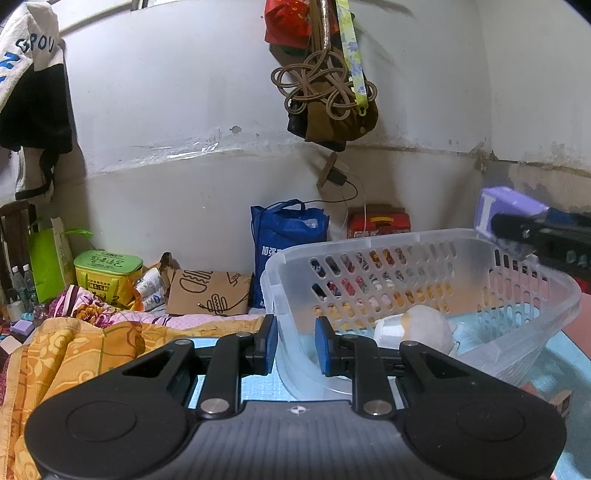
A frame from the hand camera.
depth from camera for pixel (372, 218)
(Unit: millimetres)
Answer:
1059
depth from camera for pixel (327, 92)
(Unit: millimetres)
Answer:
668
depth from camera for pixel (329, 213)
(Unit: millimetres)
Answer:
1056
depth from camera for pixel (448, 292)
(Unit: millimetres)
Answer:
317
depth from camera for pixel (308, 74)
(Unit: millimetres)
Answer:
663
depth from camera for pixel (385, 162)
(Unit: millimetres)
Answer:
1011
